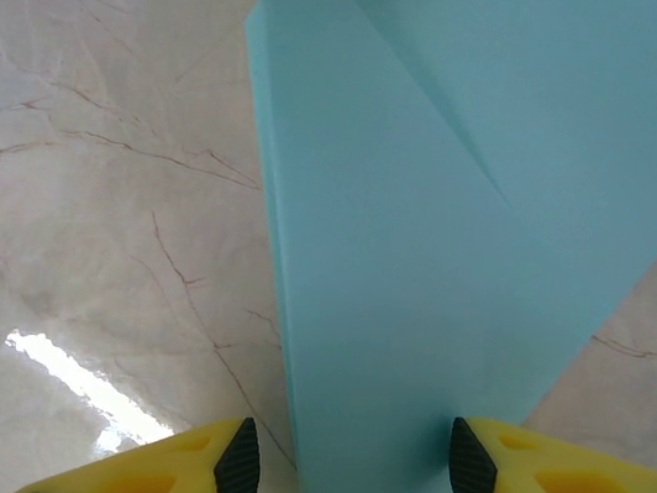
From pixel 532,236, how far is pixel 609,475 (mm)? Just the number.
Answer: 46
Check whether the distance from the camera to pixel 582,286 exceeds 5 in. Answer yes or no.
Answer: No.
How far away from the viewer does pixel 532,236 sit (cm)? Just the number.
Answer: 9.6
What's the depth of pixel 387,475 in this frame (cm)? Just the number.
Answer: 9.7
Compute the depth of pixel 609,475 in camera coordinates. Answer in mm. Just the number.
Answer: 64
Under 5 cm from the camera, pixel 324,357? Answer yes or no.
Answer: No.
